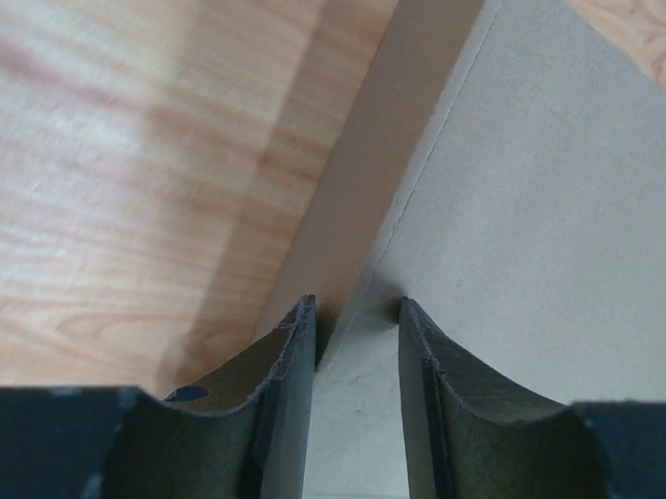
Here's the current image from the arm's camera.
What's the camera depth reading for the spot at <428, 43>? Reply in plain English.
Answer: Approximately 14.2 cm.
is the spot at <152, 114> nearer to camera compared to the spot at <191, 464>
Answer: No
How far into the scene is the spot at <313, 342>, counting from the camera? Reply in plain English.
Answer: Roughly 10.7 cm from the viewpoint.
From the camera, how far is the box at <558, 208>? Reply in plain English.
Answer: The depth is 15.5 cm.
